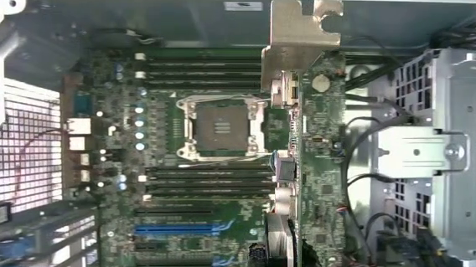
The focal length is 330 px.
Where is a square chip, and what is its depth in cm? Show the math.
Location: (222, 126)
Edges: (195, 128), (249, 128)
Apparent size = 249 - 195 = 54 px
Actual size ≈ 6.1 cm
Depth = focal length × actual size / apparent size = 330 × 6.1 / 54 = 37.3 cm
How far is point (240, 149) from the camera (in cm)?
37.9
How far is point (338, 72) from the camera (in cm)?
37.5
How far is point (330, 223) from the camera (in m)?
0.388
